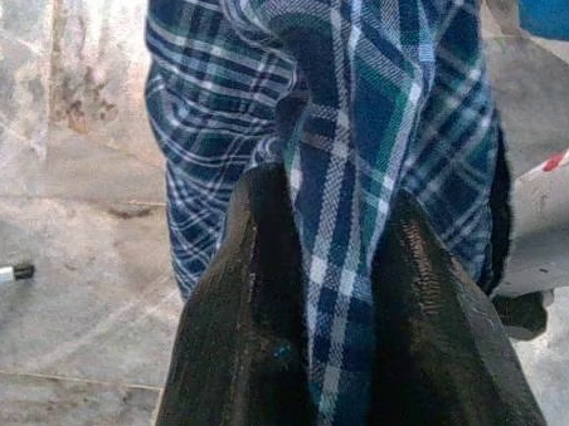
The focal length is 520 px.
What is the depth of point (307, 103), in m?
0.07
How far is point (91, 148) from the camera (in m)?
0.99
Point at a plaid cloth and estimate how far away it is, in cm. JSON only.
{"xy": [311, 35], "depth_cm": 6.5}
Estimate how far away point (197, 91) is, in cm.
13.4
